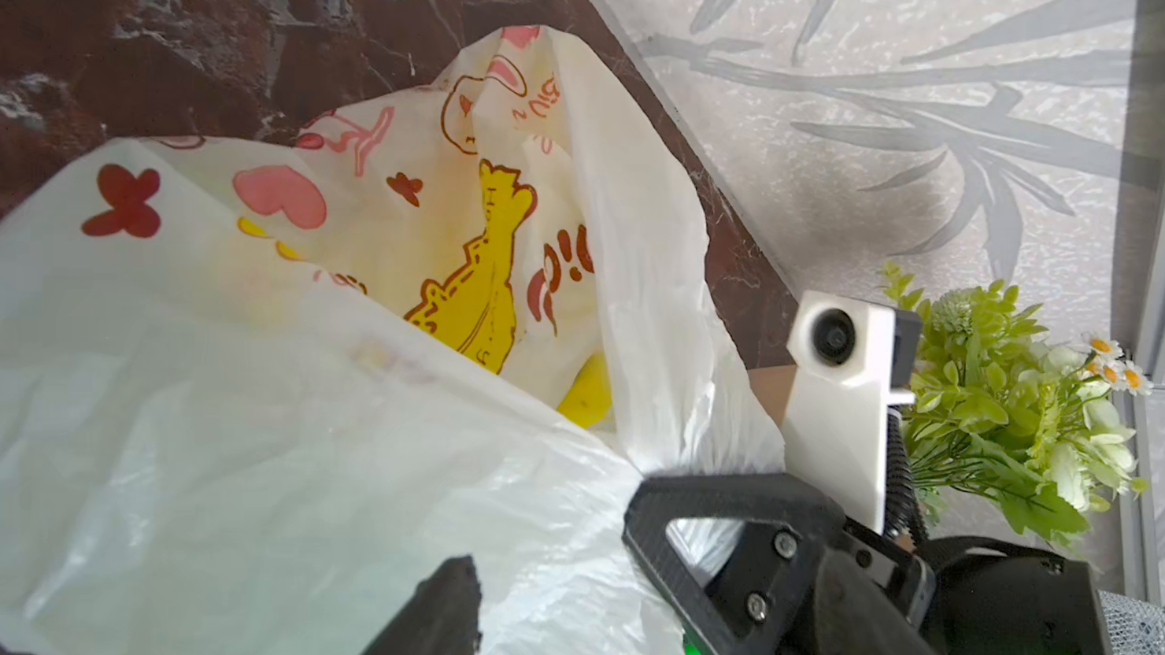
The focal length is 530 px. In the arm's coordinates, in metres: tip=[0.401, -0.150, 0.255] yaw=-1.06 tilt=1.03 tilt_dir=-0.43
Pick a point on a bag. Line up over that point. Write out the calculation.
Bag: at (676, 459)
Where the gripper would land: (219, 422)
Error right in the image ≈ 0.061 m
Error up in the image ≈ 0.003 m
Image right, in the arm's axes = (cos(yaw), sin(yaw)) = (cos(-1.06), sin(-1.06)) = (0.489, -0.872)
Image up, in the arm's axes = (-sin(yaw), cos(yaw)) = (0.872, 0.489)
Move = error right · image right + error up · image up = 0.061 · (0.489, -0.872) + 0.003 · (0.872, 0.489) = (0.032, -0.052) m
Goal = tip + move = (0.401, -0.150) + (0.032, -0.052) = (0.433, -0.202) m
Length of the move = √(0.032² + (-0.052)²) = 0.061 m
Lined up to begin with (within 0.02 m)? 0.061 ≥ 0.02, so no
